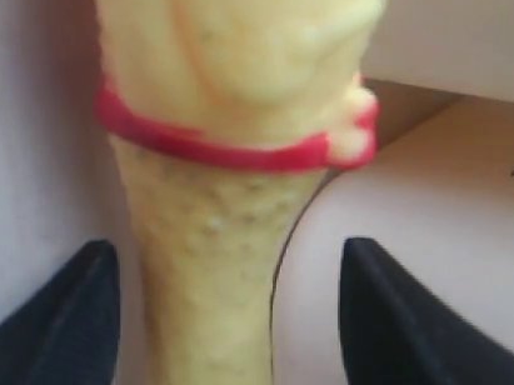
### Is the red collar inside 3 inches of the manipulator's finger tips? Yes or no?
yes

